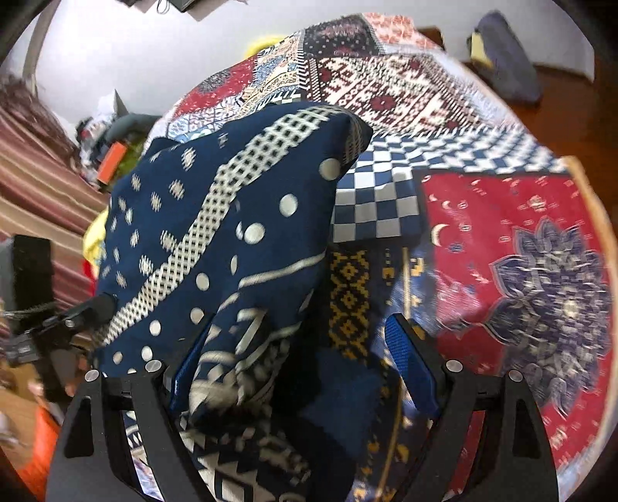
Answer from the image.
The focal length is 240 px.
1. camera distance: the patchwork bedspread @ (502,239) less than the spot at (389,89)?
yes
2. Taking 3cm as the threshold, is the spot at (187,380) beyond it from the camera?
yes
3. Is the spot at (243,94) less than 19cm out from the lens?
no
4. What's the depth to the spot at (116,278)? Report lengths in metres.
around 0.131m
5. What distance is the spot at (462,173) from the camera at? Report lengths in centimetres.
around 13.7cm
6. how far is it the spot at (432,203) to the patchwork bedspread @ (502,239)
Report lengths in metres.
around 0.053m
